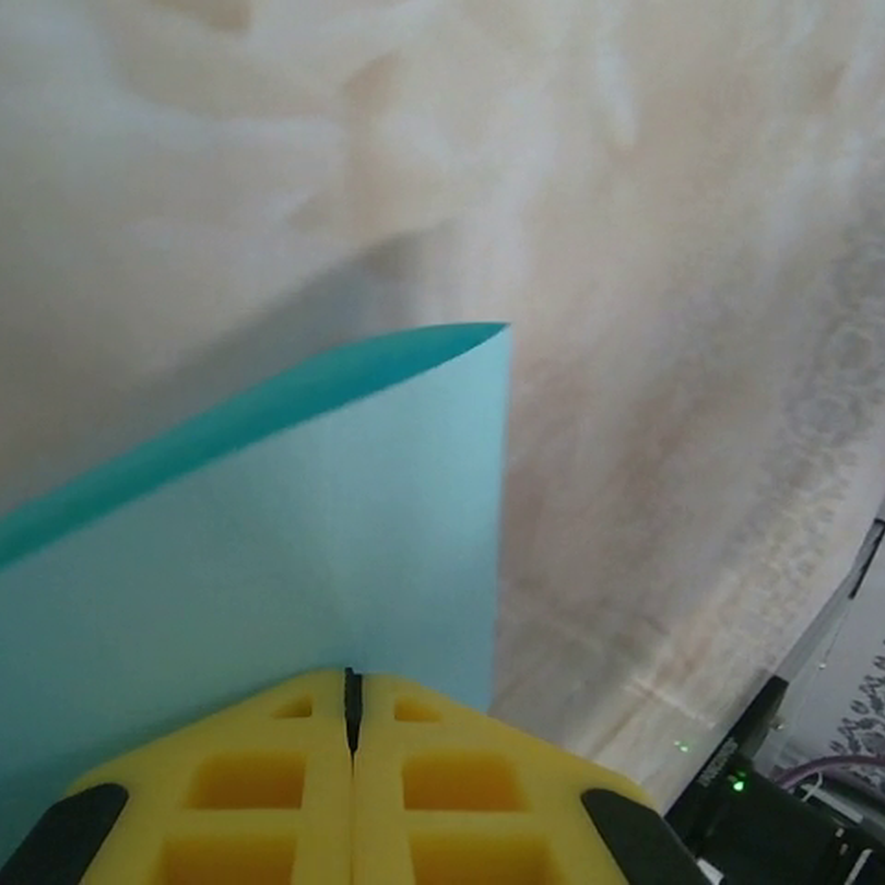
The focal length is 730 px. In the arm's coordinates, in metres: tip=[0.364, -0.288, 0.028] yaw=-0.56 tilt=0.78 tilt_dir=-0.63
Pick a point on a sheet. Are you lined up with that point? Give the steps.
Sheet: at (327, 535)
Spot straight below the gripper: (297, 665)
Offset right in the picture ≈ 0.000 m
Offset up in the picture ≈ 0.027 m
Picture right, in the arm's axes = (cos(yaw), sin(yaw)) = (cos(-0.56), sin(-0.56)) = (0.847, -0.531)
Picture up, in the arm's axes = (-sin(yaw), cos(yaw)) = (0.531, 0.847)
Move = offset right × picture right + offset up × picture up = 0.000 × (0.847, -0.531) + 0.027 × (0.531, 0.847) = (0.014, 0.023) m
Target = tip + move = (0.364, -0.288) + (0.014, 0.023) = (0.378, -0.265) m
Length of the move = √(0.014² + 0.023²) = 0.027 m
Lined up (within 0.02 m)? 0.027 ≥ 0.02, so no
